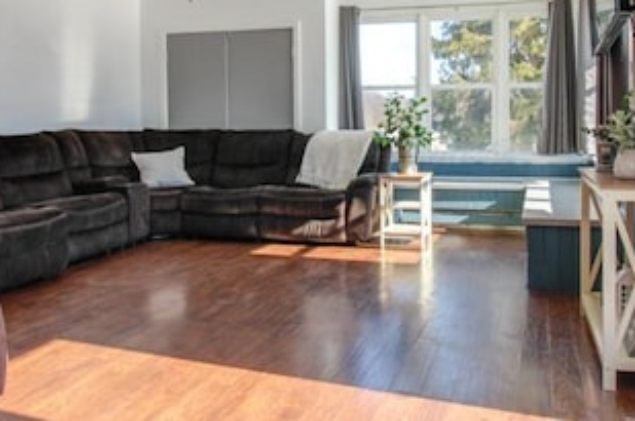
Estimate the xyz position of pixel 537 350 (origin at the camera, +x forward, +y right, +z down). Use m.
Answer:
(2.79, 0.97, 0.61)

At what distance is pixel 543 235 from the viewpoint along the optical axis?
3697 millimetres

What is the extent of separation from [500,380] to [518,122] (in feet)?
14.0

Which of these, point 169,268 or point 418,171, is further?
point 418,171

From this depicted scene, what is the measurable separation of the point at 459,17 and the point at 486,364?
4557 mm

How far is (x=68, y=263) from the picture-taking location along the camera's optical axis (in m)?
4.67

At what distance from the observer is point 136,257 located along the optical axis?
5.04 m

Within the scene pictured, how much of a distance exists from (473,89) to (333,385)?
4.55 metres

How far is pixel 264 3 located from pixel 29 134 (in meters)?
2.57

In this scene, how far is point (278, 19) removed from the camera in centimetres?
648

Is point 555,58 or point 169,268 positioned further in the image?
point 555,58

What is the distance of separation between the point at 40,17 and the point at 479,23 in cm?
409

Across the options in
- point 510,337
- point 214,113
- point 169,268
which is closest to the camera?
point 510,337

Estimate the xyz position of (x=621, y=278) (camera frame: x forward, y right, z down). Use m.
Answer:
(2.45, 1.21, 0.27)

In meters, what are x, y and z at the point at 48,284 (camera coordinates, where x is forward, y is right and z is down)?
(4.31, -1.68, 0.45)

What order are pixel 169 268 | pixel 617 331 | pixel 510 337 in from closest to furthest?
pixel 617 331 → pixel 510 337 → pixel 169 268

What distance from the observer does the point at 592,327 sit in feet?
8.87

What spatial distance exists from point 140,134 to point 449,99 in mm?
3118

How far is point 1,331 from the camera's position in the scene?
8.07 ft

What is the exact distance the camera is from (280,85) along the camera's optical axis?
658cm

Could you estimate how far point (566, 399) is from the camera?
7.52 feet

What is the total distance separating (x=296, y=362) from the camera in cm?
278

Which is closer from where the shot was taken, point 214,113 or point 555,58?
point 555,58
